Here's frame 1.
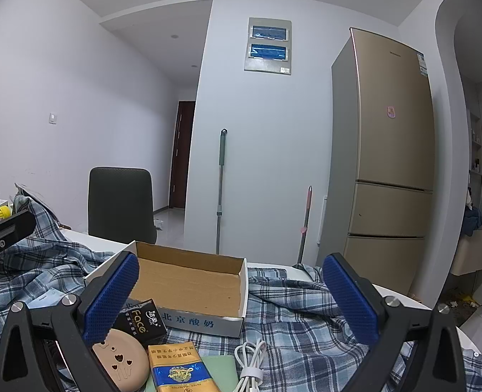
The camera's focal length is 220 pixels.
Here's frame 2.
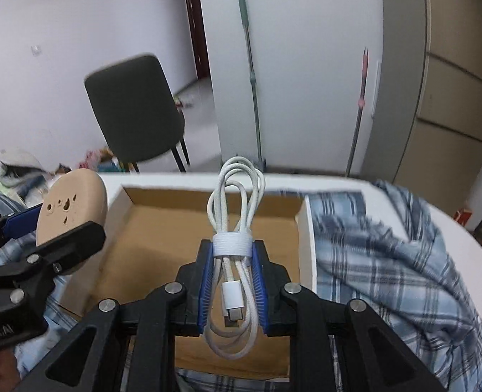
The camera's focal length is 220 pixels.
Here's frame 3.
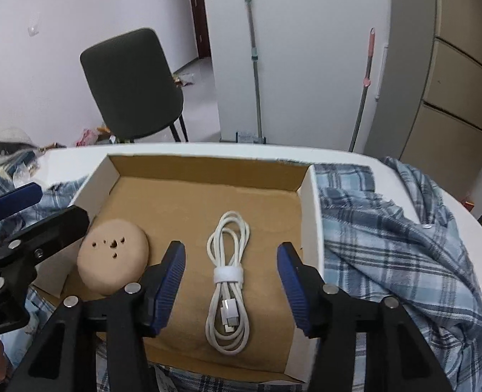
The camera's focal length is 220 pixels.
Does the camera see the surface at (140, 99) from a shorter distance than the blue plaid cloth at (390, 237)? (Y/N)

N

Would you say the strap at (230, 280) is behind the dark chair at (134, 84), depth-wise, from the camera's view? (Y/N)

N

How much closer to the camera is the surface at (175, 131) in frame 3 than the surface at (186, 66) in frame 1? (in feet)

5.8 ft

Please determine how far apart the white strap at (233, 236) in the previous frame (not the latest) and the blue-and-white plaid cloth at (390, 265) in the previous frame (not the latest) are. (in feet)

~0.6 ft

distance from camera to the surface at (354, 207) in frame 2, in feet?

~0.9 ft

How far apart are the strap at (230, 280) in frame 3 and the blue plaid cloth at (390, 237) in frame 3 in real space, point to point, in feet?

~0.5 ft

